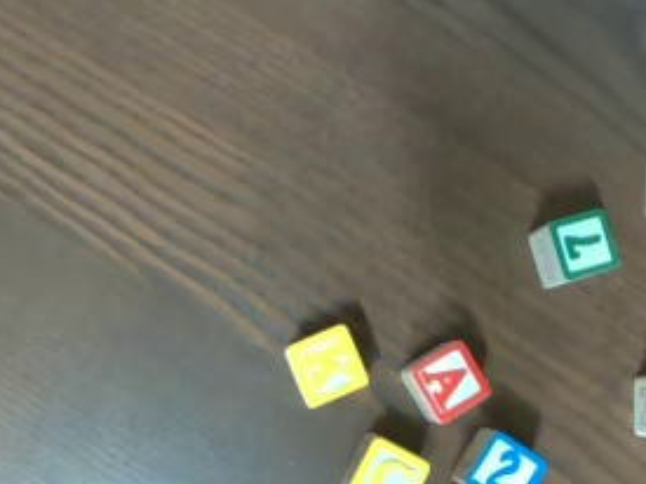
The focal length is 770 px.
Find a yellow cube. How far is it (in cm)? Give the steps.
Position in the image: (325, 360)
Edge pixels: (297, 378), (358, 353)
Apparent span = sqrt((358 - 297)^2 + (378 - 353)^2) = 66 px
Physical span ≈ 3.0 cm
Distance = focal length * physical span / apparent span = 770 * 3.0 / 66 = 35.0 cm
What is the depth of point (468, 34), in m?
0.41
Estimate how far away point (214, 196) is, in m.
0.38
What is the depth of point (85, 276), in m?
0.37
